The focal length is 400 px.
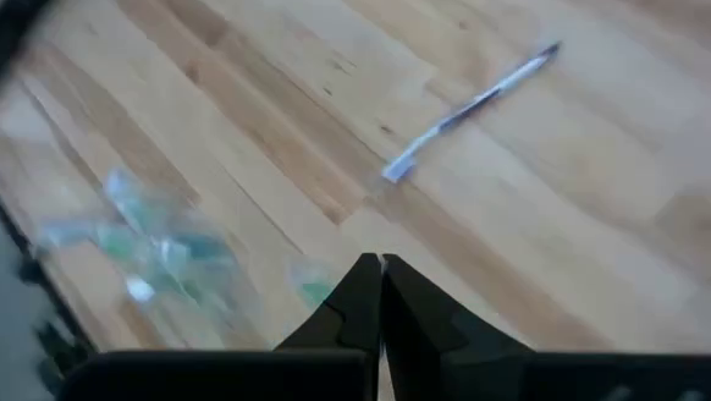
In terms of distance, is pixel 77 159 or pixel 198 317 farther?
pixel 77 159

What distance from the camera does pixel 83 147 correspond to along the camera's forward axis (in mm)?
509

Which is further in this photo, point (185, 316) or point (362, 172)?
point (185, 316)

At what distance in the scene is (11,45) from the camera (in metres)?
0.561

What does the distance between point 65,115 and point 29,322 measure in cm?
27.5

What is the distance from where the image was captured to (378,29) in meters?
0.399

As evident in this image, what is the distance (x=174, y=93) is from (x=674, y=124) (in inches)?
19.56

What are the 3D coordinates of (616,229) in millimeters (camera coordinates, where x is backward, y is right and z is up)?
(-317, 205, -23)

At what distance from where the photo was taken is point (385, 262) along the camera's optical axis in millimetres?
100

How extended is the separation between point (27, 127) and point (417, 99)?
0.554 metres

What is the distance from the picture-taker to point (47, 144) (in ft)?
1.743

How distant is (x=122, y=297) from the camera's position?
1.514 feet

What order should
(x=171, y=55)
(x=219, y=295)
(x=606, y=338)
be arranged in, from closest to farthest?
(x=606, y=338) < (x=219, y=295) < (x=171, y=55)

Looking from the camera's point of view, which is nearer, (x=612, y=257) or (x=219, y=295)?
(x=612, y=257)

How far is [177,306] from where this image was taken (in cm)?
43.5

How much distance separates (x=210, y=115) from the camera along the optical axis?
1.479 ft

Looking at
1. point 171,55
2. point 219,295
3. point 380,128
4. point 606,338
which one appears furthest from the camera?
point 171,55

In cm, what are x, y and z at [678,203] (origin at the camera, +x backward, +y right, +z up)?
(-30.7, 24.5, -0.2)

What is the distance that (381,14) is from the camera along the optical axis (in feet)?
1.310

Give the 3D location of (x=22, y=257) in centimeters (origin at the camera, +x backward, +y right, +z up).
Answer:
(-51.4, -44.7, -7.6)

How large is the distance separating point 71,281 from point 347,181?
15.23 inches

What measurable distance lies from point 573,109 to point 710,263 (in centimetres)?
15.0

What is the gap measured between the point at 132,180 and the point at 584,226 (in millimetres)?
484
